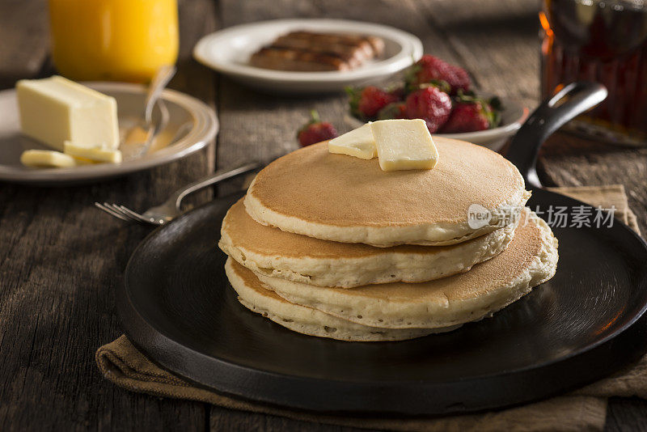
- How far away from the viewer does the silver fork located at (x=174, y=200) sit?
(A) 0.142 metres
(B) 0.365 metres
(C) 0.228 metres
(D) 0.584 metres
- D
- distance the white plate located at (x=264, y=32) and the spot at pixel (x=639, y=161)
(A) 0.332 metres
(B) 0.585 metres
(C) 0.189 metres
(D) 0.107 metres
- A
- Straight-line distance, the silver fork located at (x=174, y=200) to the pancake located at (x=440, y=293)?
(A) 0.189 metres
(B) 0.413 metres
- A
